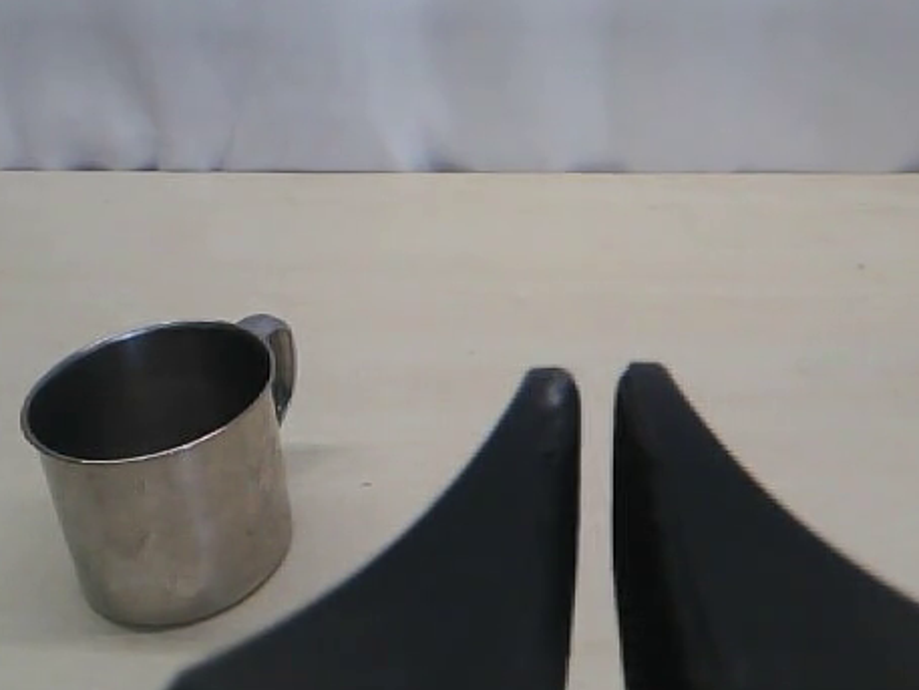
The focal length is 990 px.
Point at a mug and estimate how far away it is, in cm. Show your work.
Position in the image: (151, 427)
Edge pixels: (154, 326), (176, 624)
Apparent span = sqrt((176 - 154)**2 + (624 - 326)**2) = 299 px
Real span ~ 11.1 cm
Distance from the camera = focal length * real span / apparent span = 990 * 11.1 / 299 = 36.8 cm
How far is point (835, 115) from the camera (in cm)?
71.0
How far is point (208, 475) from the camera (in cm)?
33.8
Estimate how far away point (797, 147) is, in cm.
72.2
